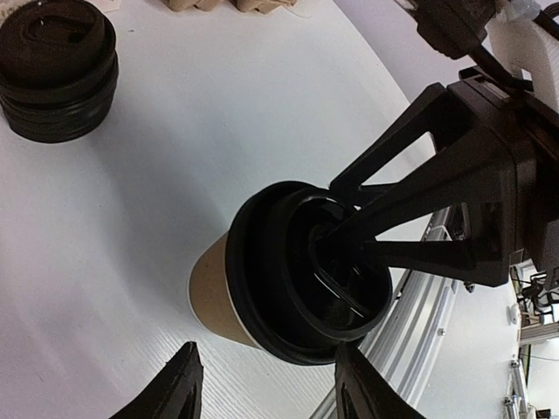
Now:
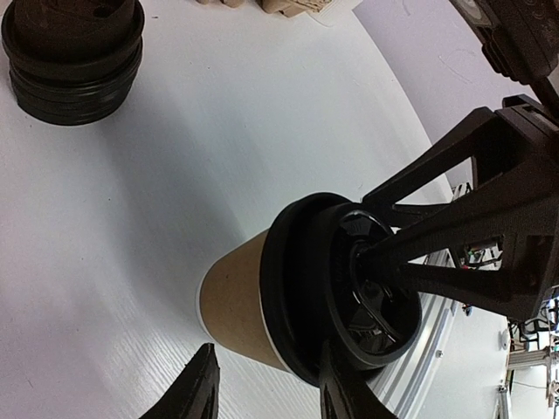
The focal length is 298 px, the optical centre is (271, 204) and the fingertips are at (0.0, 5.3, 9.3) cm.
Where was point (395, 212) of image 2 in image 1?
[361, 193]
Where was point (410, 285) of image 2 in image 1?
[377, 261]
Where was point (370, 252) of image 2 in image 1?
[333, 234]
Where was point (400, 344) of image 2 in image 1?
[368, 319]
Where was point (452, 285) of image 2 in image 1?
[419, 259]
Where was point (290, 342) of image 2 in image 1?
[257, 323]
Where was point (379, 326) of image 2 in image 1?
[345, 303]
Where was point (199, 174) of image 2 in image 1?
[184, 174]
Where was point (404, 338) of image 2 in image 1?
[373, 313]
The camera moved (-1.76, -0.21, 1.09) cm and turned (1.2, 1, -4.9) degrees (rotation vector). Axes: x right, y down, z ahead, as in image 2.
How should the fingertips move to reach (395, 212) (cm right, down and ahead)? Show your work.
In image 1: (361, 193)
Lens distortion: too large to triangulate
Estimated depth ~ 13.8 cm
Right of the camera ~ 6.1 cm
Down from the camera ~ 0.4 cm
Offset = (right, down, depth) - fingertips = (6.1, 0.4, 13.8) - (0.0, 5.3, 9.3) = (6.1, -4.9, 4.5) cm
Between the fingers? no
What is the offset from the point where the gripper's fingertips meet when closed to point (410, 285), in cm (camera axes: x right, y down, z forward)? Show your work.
In image 1: (377, 261)
Lens distortion: too large to triangulate
Estimated depth ~ 10.7 cm
Right of the camera ~ 5.6 cm
Down from the camera ~ 3.2 cm
Offset = (right, down, depth) - fingertips = (5.6, 3.2, 10.7) - (0.0, 5.3, 9.3) = (5.6, -2.1, 1.4) cm
Between the fingers? no
